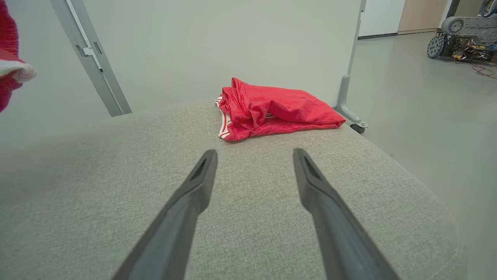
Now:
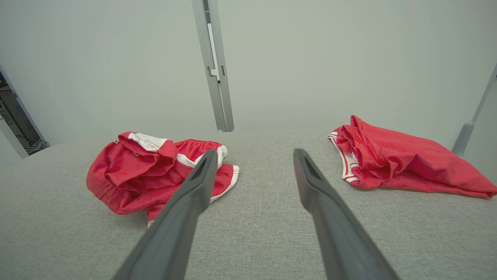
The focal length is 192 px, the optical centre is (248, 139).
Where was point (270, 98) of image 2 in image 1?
[166, 75]
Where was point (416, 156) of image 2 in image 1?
[271, 102]
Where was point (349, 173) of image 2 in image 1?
[225, 130]
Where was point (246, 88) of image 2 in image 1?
[134, 66]
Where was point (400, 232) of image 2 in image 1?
[261, 170]
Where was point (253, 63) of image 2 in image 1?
[134, 36]
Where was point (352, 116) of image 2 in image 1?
[233, 79]
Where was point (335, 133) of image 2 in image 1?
[220, 98]
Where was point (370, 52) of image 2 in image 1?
[253, 19]
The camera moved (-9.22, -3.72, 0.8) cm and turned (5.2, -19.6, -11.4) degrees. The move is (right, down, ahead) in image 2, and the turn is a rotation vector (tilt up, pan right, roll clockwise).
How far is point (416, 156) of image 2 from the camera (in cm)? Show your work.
Match in image 1: (271, 102)
Lens distortion: small
With the camera's turn undone = (271, 102) rotated by (-5.2, 19.6, 11.4) degrees = (348, 129)
Disparity in x = 348 - 416 = -68 px
Pixels from centre = 348 - 248 = 100 px
Depth = (focal length · move right - pixels from centre · move ahead) / disparity = (192 · (-9.22) - 100 · 0.8) / (-68) = (-1770.24 - 80) / (-68) = -1850.24 / (-68) = 27.2 cm
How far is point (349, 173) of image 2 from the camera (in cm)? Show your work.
Match in image 1: (225, 130)
Lens distortion: small
With the camera's turn undone = (225, 130) rotated by (-5.2, 19.6, 11.4) degrees = (292, 150)
Disparity in x = 292 - 349 = -57 px
Pixels from centre = 292 - 248 = 44 px
Depth = (focal length · move right - pixels from centre · move ahead) / disparity = (192 · (-9.22) - 44 · 0.8) / (-57) = (-1770.24 - 35.2) / (-57) = -1805.44 / (-57) = 31.7 cm
